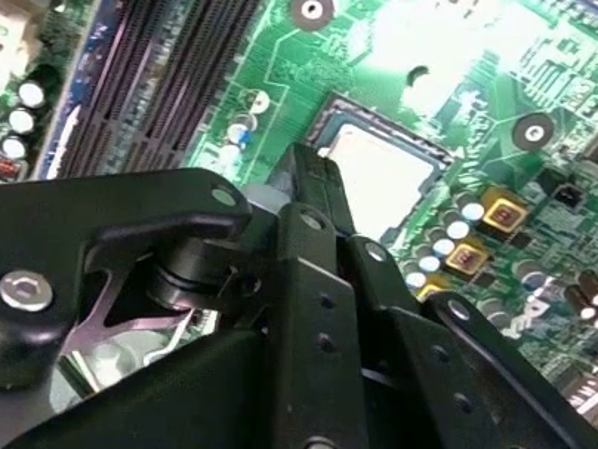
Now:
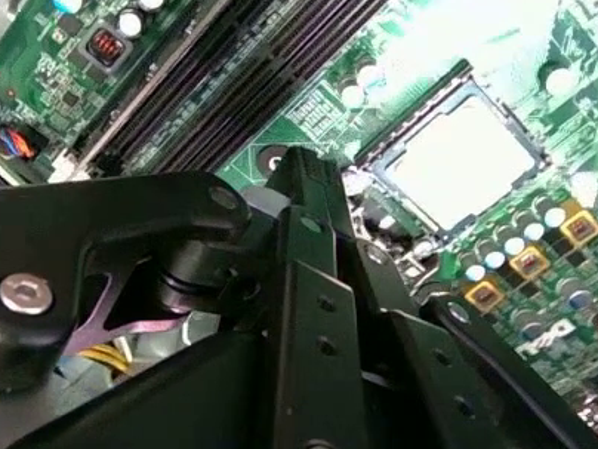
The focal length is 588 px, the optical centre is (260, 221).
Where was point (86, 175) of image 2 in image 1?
hidden
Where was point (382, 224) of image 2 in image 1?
hidden
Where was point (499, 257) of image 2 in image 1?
[432, 260]
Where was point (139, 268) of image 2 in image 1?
on the gripper
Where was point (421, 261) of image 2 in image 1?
hidden
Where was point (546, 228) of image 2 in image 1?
[471, 223]
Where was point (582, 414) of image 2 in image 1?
[589, 386]
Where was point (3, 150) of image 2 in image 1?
out of view
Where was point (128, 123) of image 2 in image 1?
hidden
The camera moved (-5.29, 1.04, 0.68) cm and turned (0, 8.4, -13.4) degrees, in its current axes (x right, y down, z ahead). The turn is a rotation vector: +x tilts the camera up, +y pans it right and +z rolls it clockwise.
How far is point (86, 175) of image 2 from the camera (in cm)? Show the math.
In image 1: hidden, so can't triangulate
Depth ≈ 16.3 cm
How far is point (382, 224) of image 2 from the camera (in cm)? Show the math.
In image 1: hidden, so can't triangulate
Depth ≈ 18.7 cm
